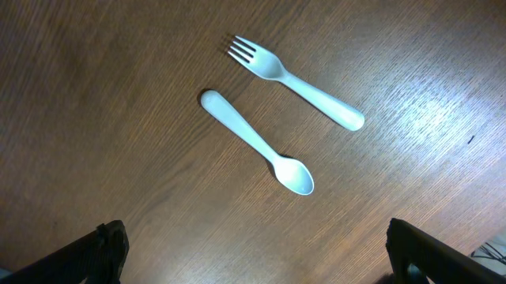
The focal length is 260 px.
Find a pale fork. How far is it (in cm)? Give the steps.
Pixel: (258, 59)
Edge pixels: (232, 44), (363, 123)
Apparent size = √((363 − 232)² + (123 − 44)²) = 153 px
Actual size ≈ 15.9 cm
Depth = focal length × actual size / apparent size = 260 × 15.9 / 153 = 27.0 cm
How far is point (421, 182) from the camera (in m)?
0.308
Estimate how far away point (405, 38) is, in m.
0.250
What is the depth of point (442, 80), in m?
0.265
